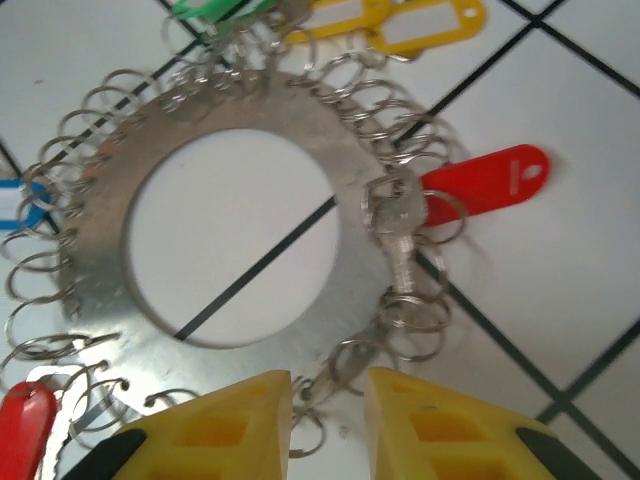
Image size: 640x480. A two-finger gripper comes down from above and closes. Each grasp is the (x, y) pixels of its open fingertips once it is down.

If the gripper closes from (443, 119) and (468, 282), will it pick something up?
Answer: Yes

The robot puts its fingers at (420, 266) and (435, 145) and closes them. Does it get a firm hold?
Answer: Yes

